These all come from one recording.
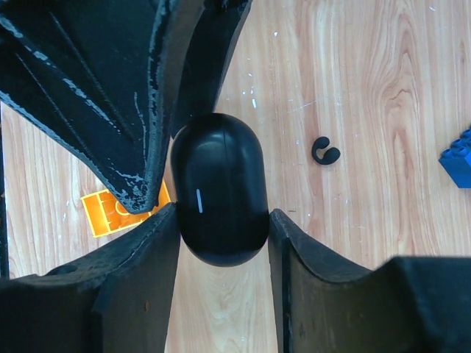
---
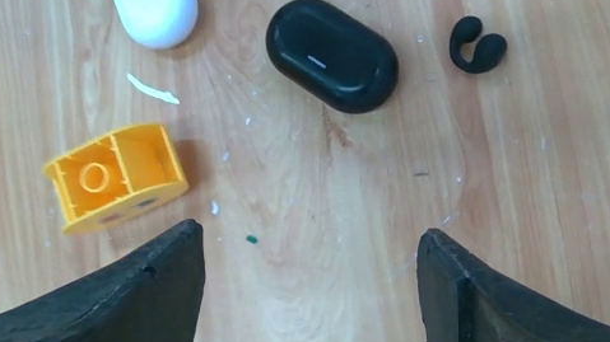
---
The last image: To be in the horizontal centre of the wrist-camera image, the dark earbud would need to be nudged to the left.
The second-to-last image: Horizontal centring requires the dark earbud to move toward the left.
